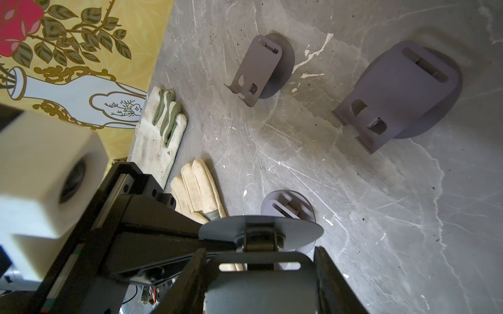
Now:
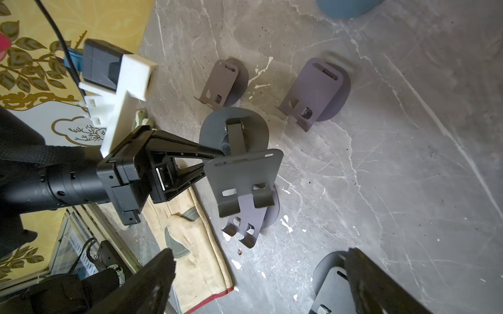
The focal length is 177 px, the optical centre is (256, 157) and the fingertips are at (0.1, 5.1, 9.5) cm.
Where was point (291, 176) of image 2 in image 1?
[338, 204]
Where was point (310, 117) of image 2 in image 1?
[383, 133]
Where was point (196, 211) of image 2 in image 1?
[219, 215]
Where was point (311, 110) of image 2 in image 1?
[386, 123]
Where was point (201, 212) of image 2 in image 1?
[224, 217]
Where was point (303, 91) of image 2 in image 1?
[376, 92]
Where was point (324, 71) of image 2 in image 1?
[419, 63]
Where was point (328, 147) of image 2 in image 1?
[401, 178]
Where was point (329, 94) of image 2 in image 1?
[425, 103]
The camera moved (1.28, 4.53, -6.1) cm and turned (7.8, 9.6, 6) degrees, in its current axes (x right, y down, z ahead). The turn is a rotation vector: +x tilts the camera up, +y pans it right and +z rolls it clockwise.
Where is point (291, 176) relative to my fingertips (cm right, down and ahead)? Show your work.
Same point in image 1: (338, 204)
Lens distortion: small
Without the rotation = (338, 204) rotated by (-7.8, -9.6, -6) degrees = (312, 220)
Shift in y = 220 - 176 = 44 px
Pixels from centre = 220 - 157 = 63 px
Depth = (focal length * move down - pixels from centre * move ahead) / shift = (177 * 4.53 - 63 * (-6.1)) / 44 = (801.81 - (-384.3)) / 44 = 1186.11 / 44 = 27.0 cm
Right of the camera: about 5.3 cm
Down from the camera: about 2.6 cm
From the fingertips = (right, down, depth) - fingertips = (5.3, 2.6, 27.0) - (0.1, 5.1, 9.5) = (5.2, -2.5, 17.5) cm
If I closed now, would that point be between the fingertips? no
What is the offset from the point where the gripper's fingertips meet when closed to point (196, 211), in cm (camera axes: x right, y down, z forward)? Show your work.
Same point in image 1: (219, 215)
Lens distortion: small
Without the rotation = (219, 215) rotated by (-7.8, -9.6, -6) degrees = (192, 253)
Shift in y = 253 - 211 = 42 px
Pixels from centre = 253 - 157 = 96 px
Depth = (focal length * move down - pixels from centre * move ahead) / shift = (177 * 4.53 - 96 * (-6.1)) / 42 = (801.81 - (-585.6)) / 42 = 1387.41 / 42 = 33.0 cm
Right of the camera: about -11.3 cm
Down from the camera: about 9.3 cm
From the fingertips = (right, down, depth) - fingertips = (-11.3, 9.3, 33.0) - (0.1, 5.1, 9.5) = (-11.4, 4.2, 23.5) cm
If I closed now, would that point be between the fingertips? no
